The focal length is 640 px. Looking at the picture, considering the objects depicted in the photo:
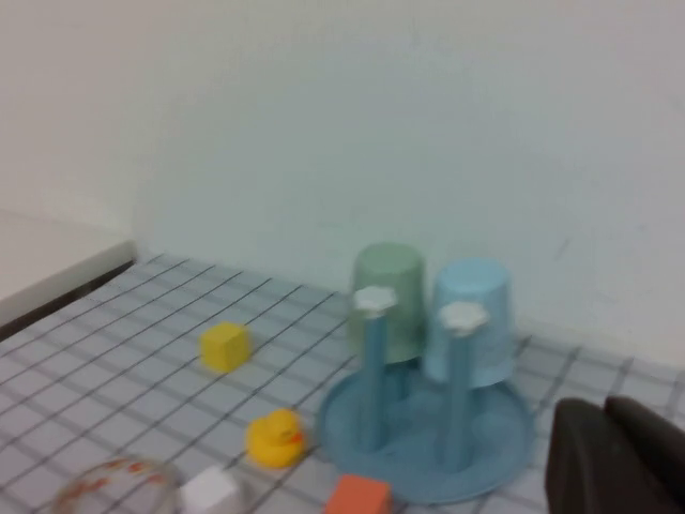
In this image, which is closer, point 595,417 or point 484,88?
point 595,417

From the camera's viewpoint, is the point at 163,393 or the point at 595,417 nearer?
the point at 595,417

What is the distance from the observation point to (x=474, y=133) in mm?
524

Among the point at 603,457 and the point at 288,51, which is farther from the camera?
the point at 288,51

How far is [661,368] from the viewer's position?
521mm

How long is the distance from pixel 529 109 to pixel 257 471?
33.3cm

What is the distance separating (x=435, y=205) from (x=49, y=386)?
1.189 feet

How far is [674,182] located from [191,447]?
0.397 meters

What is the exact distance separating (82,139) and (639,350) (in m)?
0.631

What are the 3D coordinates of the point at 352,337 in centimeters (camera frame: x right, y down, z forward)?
(1.4, 5.4, 47.1)

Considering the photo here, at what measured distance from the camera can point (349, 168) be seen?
0.597m

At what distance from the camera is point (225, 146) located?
0.660 m

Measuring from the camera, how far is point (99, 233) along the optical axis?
0.794m

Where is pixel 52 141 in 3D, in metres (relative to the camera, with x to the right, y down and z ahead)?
(-0.342, -0.150, 0.796)

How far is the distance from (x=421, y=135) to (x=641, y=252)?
196 millimetres

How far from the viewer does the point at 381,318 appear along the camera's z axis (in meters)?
0.416

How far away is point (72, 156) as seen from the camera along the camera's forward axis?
0.789m

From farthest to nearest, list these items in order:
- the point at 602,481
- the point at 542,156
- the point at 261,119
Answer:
the point at 261,119, the point at 542,156, the point at 602,481

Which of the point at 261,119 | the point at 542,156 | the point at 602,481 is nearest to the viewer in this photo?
the point at 602,481

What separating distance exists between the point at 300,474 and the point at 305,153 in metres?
0.302

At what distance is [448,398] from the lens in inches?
16.69

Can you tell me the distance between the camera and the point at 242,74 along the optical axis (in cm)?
61.3

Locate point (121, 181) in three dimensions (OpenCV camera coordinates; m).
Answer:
(-0.249, -0.097, 0.762)
